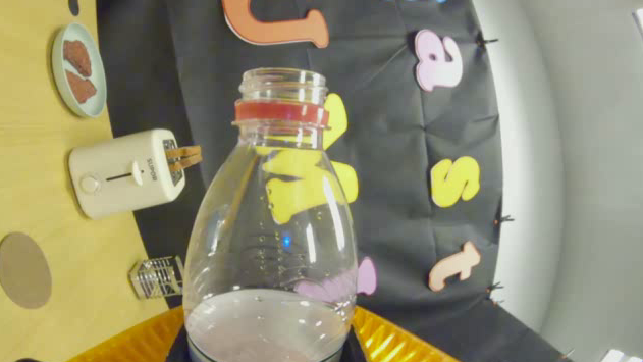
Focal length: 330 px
Input: What is the distance between the camera and the toaster near 129,172? Write numbers in words.
Output: Eighteen inches
Input: how far the spot at pixel 223,249 from the toaster near 129,172
Write numbers in words.
Output: Seventeen inches
Input: Depth order question: does the round coaster near 23,270 come after the bottle near 269,275 going away from the camera?
Output: Yes
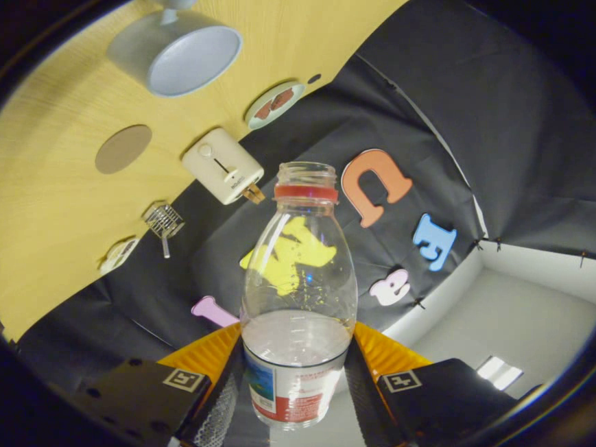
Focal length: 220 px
Input: What is the distance between the camera and the spot at pixel 466,257? Write numbers in words.
Output: Forty-seven inches
Input: how far the bottle near 300,300 from the coaster near 124,149
Write numbers in words.
Output: Fourteen inches
Input: Depth order question: does the coaster near 124,149 come after the bottle near 300,300 going away from the camera?
Output: Yes
